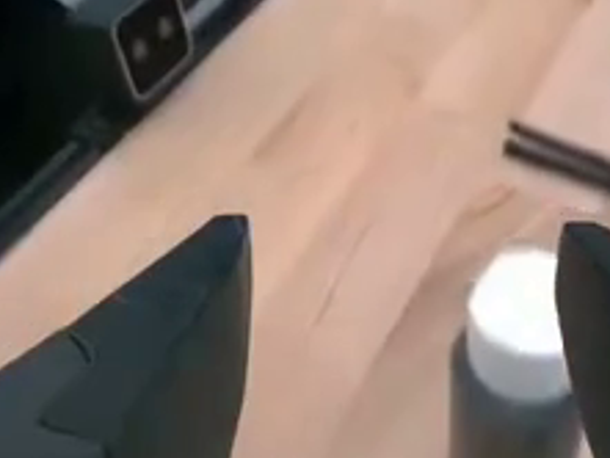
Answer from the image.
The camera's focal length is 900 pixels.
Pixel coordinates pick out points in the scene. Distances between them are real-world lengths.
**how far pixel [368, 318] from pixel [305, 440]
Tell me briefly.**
They're about 50 mm apart.

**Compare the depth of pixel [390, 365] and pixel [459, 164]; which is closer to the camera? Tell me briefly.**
Pixel [390, 365], it seems.

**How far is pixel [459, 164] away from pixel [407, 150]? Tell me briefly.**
approx 23 mm

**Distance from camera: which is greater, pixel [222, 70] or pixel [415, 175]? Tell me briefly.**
The more distant is pixel [222, 70].

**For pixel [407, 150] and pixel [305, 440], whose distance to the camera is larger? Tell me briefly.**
It would be pixel [407, 150].

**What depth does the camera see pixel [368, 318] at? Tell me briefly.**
Depth: 315 mm.

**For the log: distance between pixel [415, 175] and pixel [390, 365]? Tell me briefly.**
About 89 mm.

